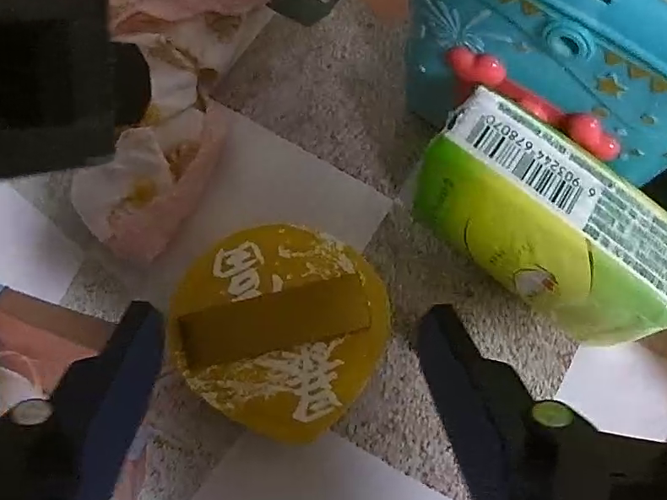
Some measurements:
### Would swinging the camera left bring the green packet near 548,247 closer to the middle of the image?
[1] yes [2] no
2

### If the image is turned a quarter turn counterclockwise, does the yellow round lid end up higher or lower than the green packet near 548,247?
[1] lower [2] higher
1

